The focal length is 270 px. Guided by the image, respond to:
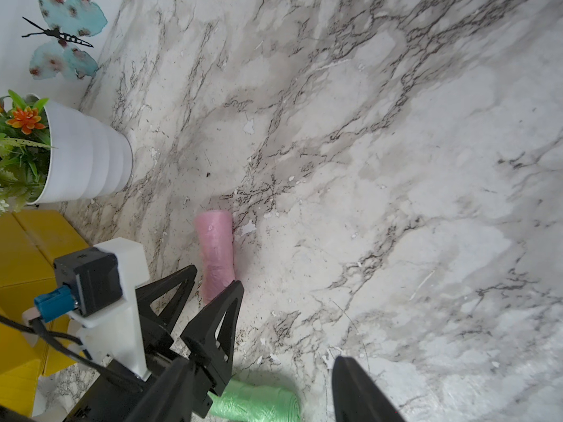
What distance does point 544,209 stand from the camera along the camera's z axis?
0.209 metres

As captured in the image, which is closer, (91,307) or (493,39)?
(91,307)

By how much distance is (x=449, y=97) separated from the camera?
9.15 inches

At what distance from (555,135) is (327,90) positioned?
0.168 meters

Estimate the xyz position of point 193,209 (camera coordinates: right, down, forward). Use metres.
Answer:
(-0.117, -0.002, 0.350)

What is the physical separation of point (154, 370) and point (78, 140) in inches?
11.12

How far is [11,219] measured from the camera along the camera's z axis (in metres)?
0.417

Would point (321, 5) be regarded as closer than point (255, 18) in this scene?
Yes

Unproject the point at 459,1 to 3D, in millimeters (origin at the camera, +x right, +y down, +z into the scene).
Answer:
(136, -151, 230)

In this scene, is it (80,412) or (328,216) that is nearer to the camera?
(80,412)

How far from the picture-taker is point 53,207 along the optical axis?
0.525m

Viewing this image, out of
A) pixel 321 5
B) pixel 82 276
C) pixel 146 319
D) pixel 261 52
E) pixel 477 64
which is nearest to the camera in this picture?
pixel 82 276

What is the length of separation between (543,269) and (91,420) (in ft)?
1.034

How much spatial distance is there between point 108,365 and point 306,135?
248mm

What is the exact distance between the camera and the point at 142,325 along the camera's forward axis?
0.659 ft

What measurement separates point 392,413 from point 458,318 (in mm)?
204

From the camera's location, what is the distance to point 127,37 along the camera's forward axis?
1.338 feet

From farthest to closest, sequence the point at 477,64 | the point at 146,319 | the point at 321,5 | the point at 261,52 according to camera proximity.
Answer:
the point at 261,52 → the point at 321,5 → the point at 477,64 → the point at 146,319

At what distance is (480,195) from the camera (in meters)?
0.224

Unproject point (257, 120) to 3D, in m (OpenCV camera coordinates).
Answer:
(-0.029, -0.095, 0.308)

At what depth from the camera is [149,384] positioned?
17.6 centimetres

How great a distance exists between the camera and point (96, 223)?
45.2cm

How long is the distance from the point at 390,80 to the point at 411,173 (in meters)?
0.078
